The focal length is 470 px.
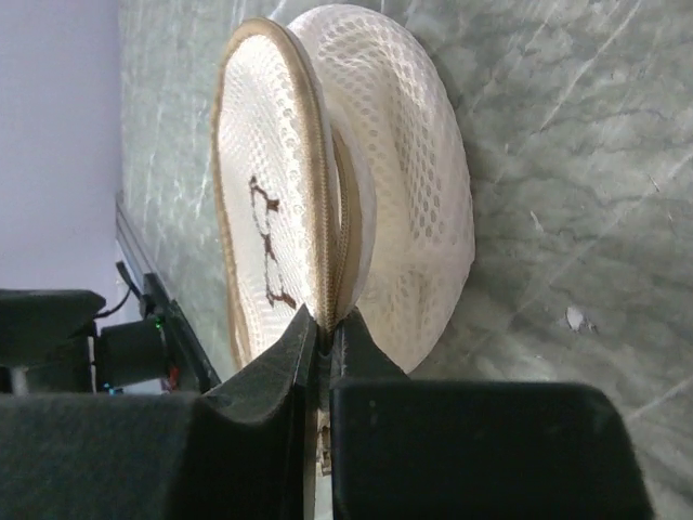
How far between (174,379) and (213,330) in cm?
11.6

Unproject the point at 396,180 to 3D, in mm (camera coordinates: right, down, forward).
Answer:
(17, -26, 154)

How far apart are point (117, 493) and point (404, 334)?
137mm

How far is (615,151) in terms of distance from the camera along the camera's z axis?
0.12 meters

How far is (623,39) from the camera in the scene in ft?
0.37

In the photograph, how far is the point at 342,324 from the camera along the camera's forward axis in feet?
0.40

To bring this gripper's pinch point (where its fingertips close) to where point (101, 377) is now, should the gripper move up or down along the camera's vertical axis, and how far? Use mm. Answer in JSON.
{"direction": "down", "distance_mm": 91}

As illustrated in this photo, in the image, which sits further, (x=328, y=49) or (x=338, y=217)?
(x=328, y=49)

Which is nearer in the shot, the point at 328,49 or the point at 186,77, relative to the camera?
the point at 328,49

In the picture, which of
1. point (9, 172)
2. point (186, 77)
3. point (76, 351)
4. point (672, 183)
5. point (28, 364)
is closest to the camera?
point (672, 183)

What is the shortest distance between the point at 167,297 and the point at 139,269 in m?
0.12

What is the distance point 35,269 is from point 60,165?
161 millimetres

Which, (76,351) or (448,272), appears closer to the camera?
(448,272)

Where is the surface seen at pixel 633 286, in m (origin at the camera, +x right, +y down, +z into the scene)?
(0.073, 0.007, 0.117)

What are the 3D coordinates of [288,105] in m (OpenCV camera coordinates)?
(-0.017, -0.045, 0.138)

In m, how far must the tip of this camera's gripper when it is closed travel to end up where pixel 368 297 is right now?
0.01

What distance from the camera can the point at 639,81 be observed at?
111mm

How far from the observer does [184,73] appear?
38.1cm

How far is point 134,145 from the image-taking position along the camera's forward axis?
56.2 centimetres

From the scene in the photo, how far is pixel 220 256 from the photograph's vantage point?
0.36 m

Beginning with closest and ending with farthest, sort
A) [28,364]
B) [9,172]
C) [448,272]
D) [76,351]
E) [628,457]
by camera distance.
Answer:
[628,457] → [448,272] → [28,364] → [76,351] → [9,172]

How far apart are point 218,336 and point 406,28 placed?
0.29m

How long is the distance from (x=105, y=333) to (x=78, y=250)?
30.0 cm

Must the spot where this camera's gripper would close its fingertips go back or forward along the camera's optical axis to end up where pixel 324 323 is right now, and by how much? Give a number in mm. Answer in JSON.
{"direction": "back", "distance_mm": 28}

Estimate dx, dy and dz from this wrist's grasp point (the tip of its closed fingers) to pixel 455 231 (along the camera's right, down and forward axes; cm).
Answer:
(4.0, -2.7, 0.4)

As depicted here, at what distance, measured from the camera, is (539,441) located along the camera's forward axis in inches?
1.22

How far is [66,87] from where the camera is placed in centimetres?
57.7
